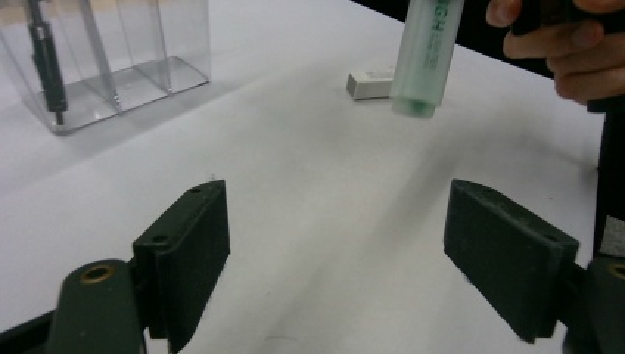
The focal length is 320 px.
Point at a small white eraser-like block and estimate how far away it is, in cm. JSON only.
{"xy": [372, 83], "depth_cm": 29.6}
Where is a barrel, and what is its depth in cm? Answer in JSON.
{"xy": [426, 56], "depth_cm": 15.0}
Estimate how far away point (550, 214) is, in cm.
23.7
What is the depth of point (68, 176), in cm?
19.1
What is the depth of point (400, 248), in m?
0.19
